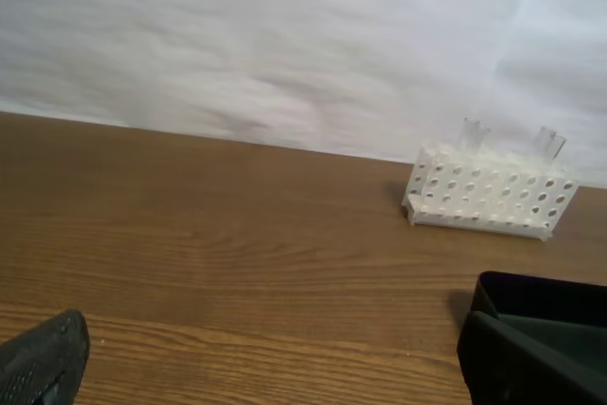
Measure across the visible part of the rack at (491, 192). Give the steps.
True span ≈ 18.6 cm
Edge pixels: (413, 167), (577, 188)
Apparent span = √((577 - 413)² + (188 - 167)²) = 165 px
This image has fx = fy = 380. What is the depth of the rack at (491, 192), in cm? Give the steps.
Depth = focal length · true span / apparent span = 380 · 18.6 / 165 = 42.8 cm
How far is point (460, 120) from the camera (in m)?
0.602
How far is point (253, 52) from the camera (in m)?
0.573
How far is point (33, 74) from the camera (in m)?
0.607
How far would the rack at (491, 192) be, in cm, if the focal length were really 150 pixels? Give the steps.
Depth = focal length · true span / apparent span = 150 · 18.6 / 165 = 16.9 cm
